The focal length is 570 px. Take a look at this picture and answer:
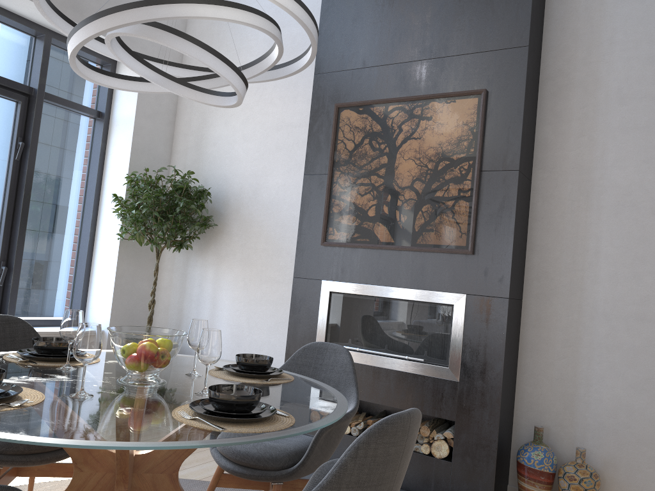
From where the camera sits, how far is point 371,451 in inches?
51.6

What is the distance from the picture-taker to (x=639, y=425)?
3.07 m

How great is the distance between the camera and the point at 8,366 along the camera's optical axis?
2074mm

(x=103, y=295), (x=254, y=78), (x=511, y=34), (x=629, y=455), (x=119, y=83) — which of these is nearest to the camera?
(x=119, y=83)

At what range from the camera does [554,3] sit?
3.56 metres

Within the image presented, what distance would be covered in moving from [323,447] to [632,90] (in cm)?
264

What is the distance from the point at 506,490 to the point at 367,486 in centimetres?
242

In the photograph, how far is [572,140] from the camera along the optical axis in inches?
134

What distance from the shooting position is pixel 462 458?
127 inches

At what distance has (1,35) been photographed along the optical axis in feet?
14.4

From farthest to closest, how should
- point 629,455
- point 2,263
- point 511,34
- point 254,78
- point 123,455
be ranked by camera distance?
point 2,263
point 511,34
point 629,455
point 254,78
point 123,455

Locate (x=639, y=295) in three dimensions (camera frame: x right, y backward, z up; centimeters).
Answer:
(173, -314, -28)

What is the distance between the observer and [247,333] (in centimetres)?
457

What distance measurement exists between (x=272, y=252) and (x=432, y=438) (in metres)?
1.91

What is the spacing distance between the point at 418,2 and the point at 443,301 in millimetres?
1949

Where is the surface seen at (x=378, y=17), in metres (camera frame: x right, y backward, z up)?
(0.35, -3.85, 1.55)

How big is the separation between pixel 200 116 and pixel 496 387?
3.46m

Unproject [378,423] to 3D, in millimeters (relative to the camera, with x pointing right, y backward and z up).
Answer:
(121, -1328, -417)

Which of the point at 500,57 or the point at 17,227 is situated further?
the point at 17,227

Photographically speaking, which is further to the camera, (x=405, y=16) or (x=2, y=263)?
(x=2, y=263)

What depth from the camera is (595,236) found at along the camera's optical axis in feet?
10.8

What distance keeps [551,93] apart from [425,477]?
2447 mm

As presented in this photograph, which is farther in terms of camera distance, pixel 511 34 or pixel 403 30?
pixel 403 30
